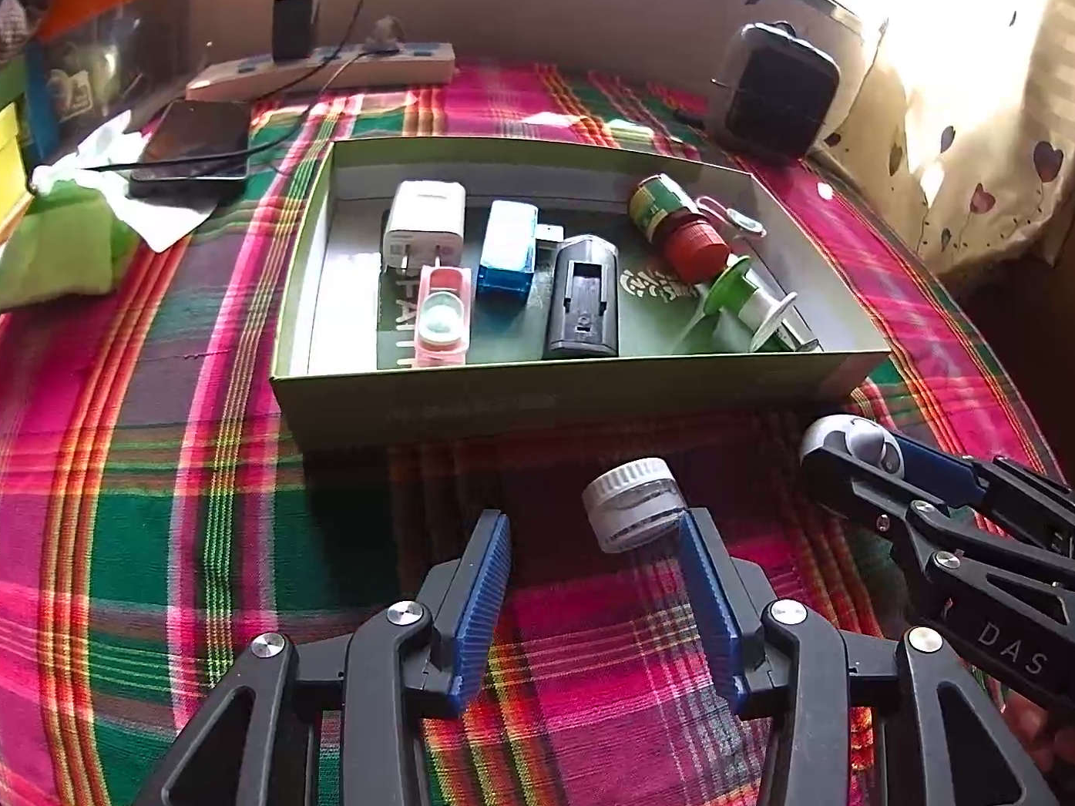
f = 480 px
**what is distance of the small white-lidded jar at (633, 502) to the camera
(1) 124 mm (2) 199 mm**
1

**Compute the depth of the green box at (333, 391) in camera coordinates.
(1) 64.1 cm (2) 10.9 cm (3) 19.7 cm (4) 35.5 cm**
2

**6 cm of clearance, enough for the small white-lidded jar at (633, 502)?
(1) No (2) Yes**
2

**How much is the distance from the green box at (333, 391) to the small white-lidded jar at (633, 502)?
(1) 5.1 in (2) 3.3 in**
2

